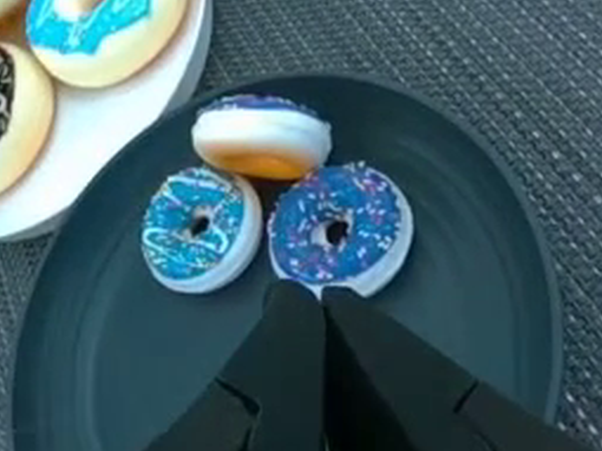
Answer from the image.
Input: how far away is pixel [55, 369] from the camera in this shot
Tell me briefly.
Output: Approximately 29.0 centimetres.
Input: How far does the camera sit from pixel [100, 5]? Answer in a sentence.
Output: It's 33.8 centimetres away.
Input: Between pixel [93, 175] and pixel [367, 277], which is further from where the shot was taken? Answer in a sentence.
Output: It's pixel [93, 175].
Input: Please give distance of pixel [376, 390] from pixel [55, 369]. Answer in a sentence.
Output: It comes to 24.0 centimetres.
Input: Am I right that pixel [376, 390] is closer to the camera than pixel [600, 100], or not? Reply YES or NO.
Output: YES
